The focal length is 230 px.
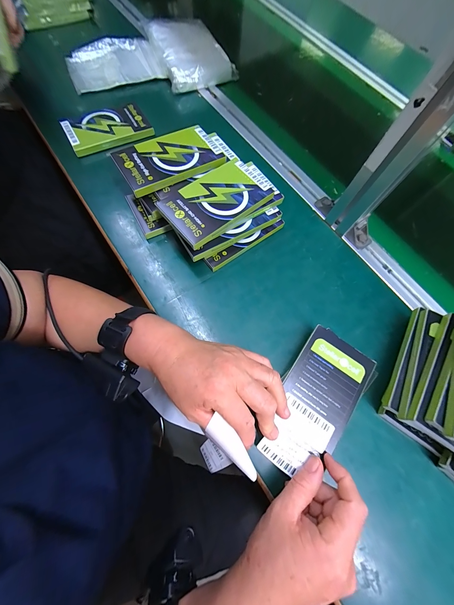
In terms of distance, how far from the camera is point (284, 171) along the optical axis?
1.343 ft

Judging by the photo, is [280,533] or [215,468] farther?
[215,468]

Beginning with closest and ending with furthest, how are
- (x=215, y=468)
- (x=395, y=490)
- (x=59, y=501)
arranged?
(x=59, y=501)
(x=395, y=490)
(x=215, y=468)

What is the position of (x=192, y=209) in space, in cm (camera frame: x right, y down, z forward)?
(-4.3, -11.5, 28.2)

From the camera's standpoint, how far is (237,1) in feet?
2.243

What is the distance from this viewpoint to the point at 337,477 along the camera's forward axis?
209 millimetres

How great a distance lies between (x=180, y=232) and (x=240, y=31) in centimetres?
98.2

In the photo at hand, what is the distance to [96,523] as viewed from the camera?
0.199 metres

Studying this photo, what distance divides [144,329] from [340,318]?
0.829ft

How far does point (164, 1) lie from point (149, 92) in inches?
14.39

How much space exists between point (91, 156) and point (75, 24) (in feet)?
1.228

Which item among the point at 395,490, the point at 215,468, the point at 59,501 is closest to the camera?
the point at 59,501

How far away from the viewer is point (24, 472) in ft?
0.571

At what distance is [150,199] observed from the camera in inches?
12.33

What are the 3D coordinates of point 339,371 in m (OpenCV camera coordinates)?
(0.129, 0.079, 0.262)

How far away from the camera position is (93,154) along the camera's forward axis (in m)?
0.379

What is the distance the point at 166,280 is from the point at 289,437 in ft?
0.784

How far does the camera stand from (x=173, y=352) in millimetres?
230

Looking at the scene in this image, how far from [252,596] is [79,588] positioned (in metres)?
0.132

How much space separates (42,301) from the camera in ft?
0.908

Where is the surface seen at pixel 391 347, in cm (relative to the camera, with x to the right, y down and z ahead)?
(21.4, 5.9, 29.7)

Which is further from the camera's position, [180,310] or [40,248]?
[40,248]

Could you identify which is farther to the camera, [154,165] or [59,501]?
[154,165]
